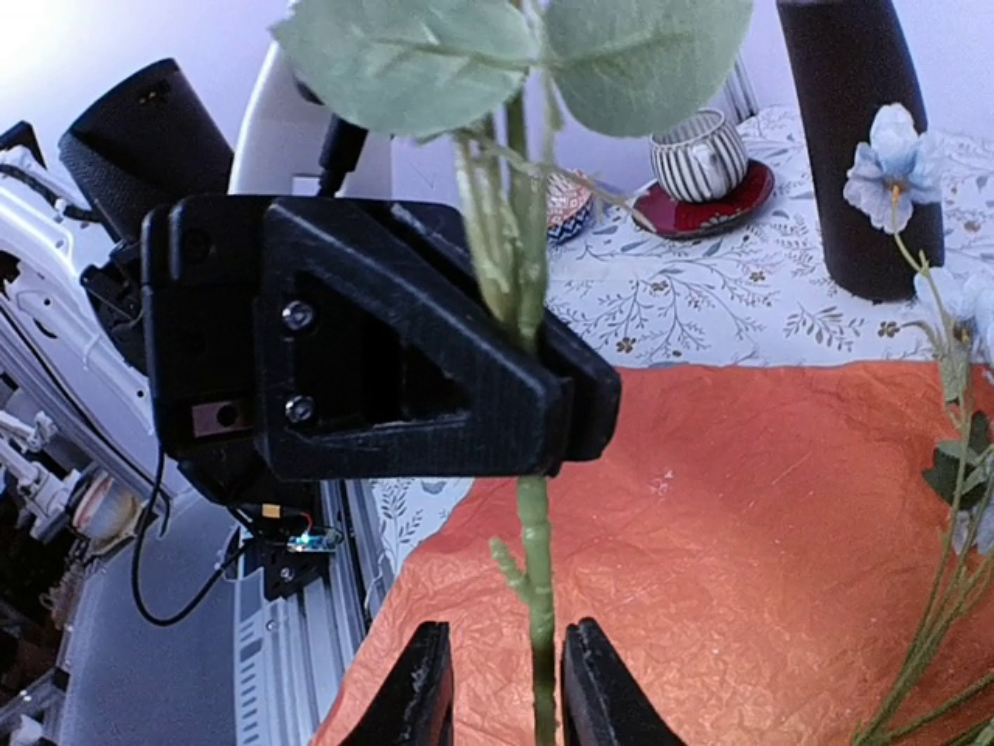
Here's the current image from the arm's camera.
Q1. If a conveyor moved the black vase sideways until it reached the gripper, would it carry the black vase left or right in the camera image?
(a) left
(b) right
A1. a

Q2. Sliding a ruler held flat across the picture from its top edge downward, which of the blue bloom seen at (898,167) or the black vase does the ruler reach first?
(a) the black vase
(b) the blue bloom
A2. a

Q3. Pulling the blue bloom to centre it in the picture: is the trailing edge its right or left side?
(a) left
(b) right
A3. b

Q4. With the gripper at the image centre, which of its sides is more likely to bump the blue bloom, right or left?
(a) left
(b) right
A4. b

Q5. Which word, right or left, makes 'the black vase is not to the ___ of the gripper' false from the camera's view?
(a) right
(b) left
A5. a

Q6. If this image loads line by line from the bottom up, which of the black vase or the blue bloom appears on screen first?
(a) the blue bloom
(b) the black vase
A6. a

